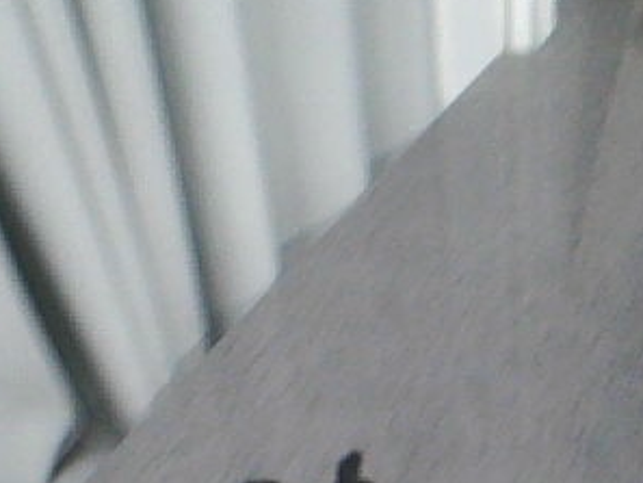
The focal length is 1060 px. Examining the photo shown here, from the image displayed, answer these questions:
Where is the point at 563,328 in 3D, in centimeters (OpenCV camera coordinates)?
(12.3, 4.4, 54.1)

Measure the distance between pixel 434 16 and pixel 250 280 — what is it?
0.813 ft

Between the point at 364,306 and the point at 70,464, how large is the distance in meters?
0.17

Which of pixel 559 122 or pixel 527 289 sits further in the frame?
pixel 559 122

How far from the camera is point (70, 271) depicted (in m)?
0.47

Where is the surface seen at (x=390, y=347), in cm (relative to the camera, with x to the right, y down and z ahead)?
(3.5, 5.4, 54.2)

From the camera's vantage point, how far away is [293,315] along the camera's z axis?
1.889 feet

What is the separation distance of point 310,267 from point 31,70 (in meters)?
0.23

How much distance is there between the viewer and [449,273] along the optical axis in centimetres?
59.2

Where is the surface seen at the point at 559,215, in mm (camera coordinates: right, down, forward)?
(140, -15, 632)

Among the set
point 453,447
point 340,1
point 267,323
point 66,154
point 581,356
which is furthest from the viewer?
point 340,1

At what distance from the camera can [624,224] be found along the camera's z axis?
0.62m

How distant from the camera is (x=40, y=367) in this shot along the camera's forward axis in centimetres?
48.8

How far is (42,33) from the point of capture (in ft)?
1.38

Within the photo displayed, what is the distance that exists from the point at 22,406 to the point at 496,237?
11.13 inches

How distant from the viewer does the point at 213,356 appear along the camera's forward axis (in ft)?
1.81

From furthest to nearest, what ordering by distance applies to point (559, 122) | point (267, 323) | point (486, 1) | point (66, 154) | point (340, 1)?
point (486, 1) > point (559, 122) > point (340, 1) > point (267, 323) > point (66, 154)

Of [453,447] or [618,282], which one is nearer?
[453,447]

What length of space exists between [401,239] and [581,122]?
0.18m

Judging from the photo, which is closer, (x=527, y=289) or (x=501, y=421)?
(x=501, y=421)

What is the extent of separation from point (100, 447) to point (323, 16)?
0.885 ft

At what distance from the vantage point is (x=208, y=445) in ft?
1.62

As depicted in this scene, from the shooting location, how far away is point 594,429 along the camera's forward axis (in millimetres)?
479
